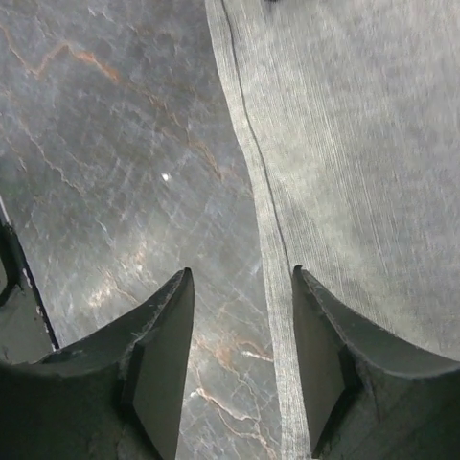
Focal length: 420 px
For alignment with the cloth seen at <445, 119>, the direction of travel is right.
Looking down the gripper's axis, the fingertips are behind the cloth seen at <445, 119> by 4.8 cm.
